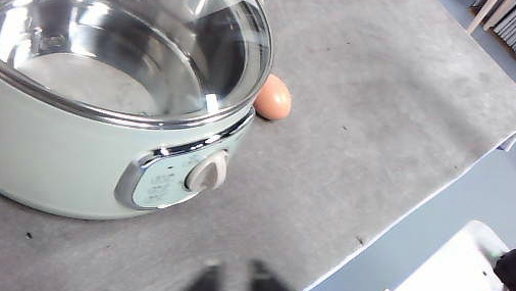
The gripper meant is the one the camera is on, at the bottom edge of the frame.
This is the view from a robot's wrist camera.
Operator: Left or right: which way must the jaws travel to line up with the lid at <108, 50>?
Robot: Left, I think.
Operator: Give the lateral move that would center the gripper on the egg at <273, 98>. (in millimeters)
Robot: Roughly 41 millimeters to the right.
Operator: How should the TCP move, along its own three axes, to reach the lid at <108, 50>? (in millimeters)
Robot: It's 123 millimeters to the left, 35 millimeters up and 348 millimeters forward in the gripper's frame.
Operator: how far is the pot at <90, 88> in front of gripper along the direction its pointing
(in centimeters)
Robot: Approximately 31.7 centimeters.
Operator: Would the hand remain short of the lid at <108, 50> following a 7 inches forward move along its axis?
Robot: yes
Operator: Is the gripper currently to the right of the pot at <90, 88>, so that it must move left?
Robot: yes
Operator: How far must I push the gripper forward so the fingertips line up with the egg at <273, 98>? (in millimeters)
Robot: About 402 millimeters, forward only.
